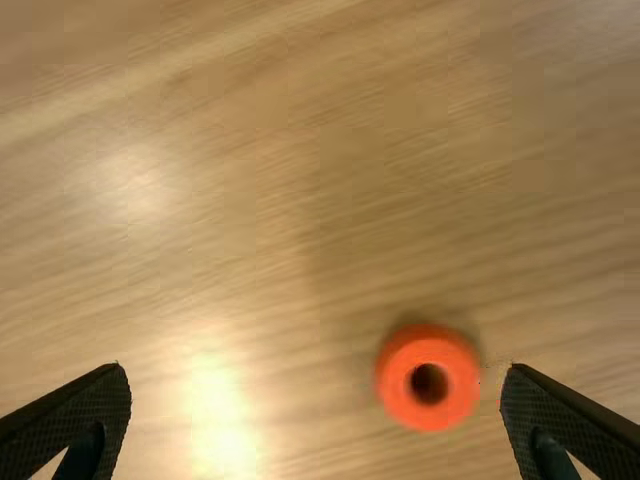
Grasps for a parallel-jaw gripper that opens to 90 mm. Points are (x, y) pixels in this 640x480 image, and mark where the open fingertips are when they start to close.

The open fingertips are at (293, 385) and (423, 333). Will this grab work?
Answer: No

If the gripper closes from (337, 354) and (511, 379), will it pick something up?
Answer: Yes

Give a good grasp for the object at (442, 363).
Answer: [[358, 398], [488, 337]]

